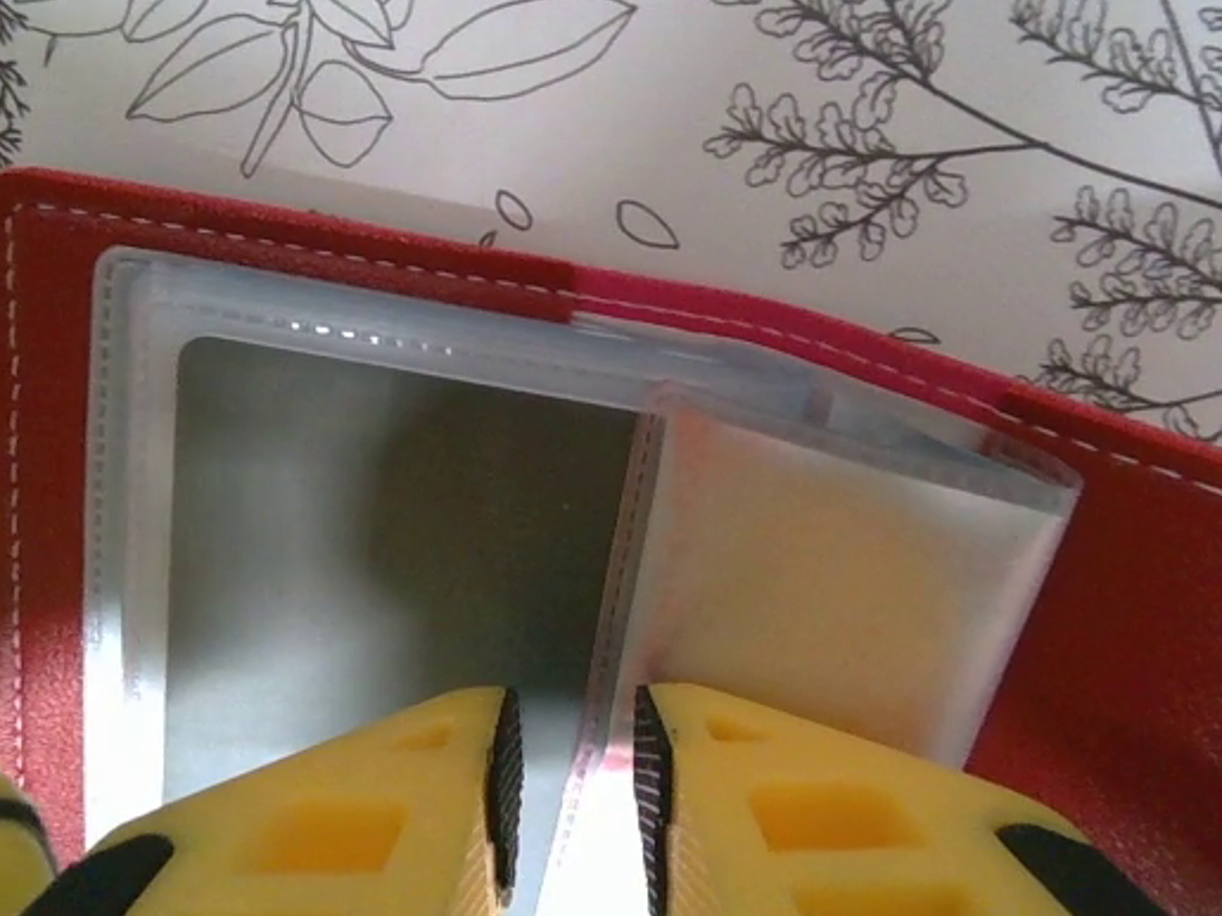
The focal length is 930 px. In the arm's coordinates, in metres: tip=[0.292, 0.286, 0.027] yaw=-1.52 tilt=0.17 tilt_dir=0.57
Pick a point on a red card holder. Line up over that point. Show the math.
Red card holder: pixel (1180, 589)
Spot straight below the gripper: (582, 716)
Offset right in the picture ≈ 0.055 m
Offset up in the picture ≈ 0.016 m
Picture right, in the arm's axes = (cos(yaw), sin(yaw)) = (cos(-1.52), sin(-1.52)) = (0.051, -0.999)
Picture up, in the arm's axes = (-sin(yaw), cos(yaw)) = (0.999, 0.051)
Move = offset right · picture right + offset up · picture up = 0.055 · (0.051, -0.999) + 0.016 · (0.999, 0.051) = (0.019, -0.054) m
Goal = tip + move = (0.292, 0.286) + (0.019, -0.054) = (0.311, 0.232) m
Length of the move = √(0.019² + (-0.054)²) = 0.057 m
Lined up before the move (within 0.02 m)? 0.057 ≥ 0.02, so no
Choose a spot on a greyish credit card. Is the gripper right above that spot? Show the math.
Greyish credit card: pixel (373, 544)
Spot straight below the gripper: (582, 716)
Offset right in the picture ≈ -0.020 m
Offset up in the picture ≈ 0.019 m
Picture right, in the arm's axes = (cos(yaw), sin(yaw)) = (cos(-1.52), sin(-1.52)) = (0.051, -0.999)
Picture up, in the arm's axes = (-sin(yaw), cos(yaw)) = (0.999, 0.051)
Move = offset right · picture right + offset up · picture up = -0.020 · (0.051, -0.999) + 0.019 · (0.999, 0.051) = (0.018, 0.021) m
Goal = tip + move = (0.292, 0.286) + (0.018, 0.021) = (0.310, 0.307) m
Length of the move = √(0.018² + 0.021²) = 0.028 m
Lined up (within 0.02 m)? 0.028 ≥ 0.02, so no
